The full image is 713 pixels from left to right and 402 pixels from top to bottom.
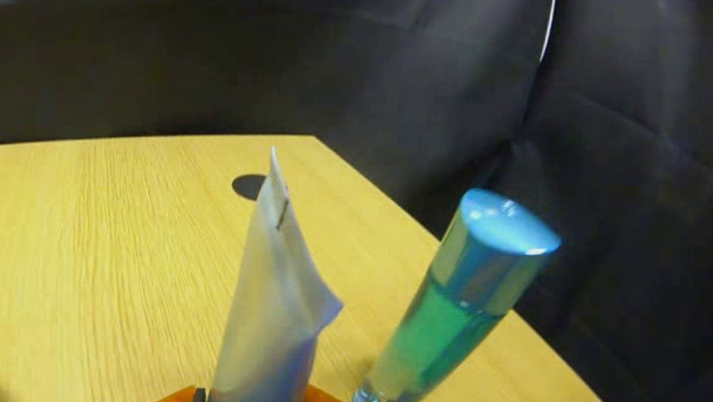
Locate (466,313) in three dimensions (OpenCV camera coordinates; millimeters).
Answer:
(39, 42, 129)

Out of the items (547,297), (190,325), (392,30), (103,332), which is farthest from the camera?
(547,297)

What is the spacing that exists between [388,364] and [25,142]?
42.9 centimetres

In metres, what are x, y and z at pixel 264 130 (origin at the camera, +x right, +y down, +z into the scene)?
(-0.113, -0.103, 0.486)

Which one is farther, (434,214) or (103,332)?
(434,214)

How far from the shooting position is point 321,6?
0.422m

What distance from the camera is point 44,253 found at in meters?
0.201

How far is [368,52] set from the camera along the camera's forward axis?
1.605ft

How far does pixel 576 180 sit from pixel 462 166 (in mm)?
198

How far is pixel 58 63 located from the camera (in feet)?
0.966

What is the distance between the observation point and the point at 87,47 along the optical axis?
30.4cm

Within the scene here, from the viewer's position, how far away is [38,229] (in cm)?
21.7

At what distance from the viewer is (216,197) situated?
0.325 meters

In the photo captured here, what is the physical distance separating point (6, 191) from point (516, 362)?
43.4cm

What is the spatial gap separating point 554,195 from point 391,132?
0.974 feet

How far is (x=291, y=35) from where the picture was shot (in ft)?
1.396

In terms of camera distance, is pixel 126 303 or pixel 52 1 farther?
pixel 52 1

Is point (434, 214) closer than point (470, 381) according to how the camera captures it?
No

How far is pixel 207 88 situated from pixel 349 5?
21.0 cm

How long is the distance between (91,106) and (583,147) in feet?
2.220

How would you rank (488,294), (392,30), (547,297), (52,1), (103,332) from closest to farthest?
(488,294)
(103,332)
(52,1)
(392,30)
(547,297)

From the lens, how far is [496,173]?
2.139ft

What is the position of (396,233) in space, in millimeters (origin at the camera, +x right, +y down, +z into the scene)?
(36, 32, 354)
